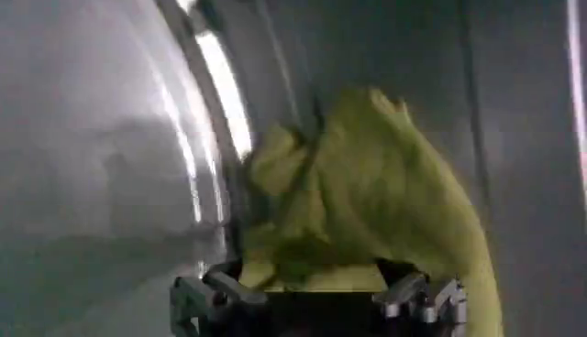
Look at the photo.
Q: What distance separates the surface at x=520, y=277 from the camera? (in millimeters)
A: It's 228 millimeters away.
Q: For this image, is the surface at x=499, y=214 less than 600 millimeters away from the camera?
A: Yes
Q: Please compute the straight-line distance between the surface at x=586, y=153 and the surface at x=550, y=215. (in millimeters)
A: 48 millimeters or so.
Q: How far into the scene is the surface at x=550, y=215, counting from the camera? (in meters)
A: Roughly 0.22 meters.
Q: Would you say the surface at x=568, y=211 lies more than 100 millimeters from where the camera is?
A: Yes
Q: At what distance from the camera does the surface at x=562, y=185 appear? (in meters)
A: That's 0.21 meters.
